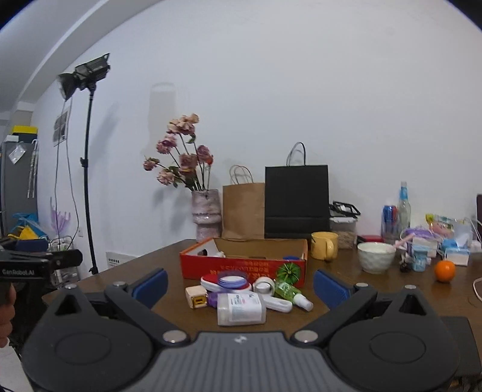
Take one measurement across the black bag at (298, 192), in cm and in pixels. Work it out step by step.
Real size ≈ 25.4 cm
Opposite edges: (264, 192), (328, 193)
Size in the image = sqrt((328 - 264)^2 + (193 - 192)^2) = 64 px
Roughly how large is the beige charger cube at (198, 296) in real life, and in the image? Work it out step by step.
Real size ≈ 4.4 cm
Opposite edges: (186, 299), (207, 294)
Size in the image = sqrt((207 - 186)^2 + (299 - 294)^2) = 22 px
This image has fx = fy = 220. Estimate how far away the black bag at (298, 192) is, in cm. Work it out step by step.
Distance from the camera = focal length * real size / size in the image = 220 * 25.4 / 64 = 87.3 cm
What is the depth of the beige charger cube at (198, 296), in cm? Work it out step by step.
Distance from the camera = focal length * real size / size in the image = 220 * 4.4 / 22 = 44.0 cm
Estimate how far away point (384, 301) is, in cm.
7.3
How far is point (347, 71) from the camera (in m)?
0.791
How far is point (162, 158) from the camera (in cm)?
116.1
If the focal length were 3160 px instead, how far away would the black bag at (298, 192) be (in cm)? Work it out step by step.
Distance from the camera = focal length * real size / size in the image = 3160 * 25.4 / 64 = 1254.1 cm
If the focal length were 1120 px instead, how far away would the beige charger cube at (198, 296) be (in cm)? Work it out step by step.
Distance from the camera = focal length * real size / size in the image = 1120 * 4.4 / 22 = 224.0 cm
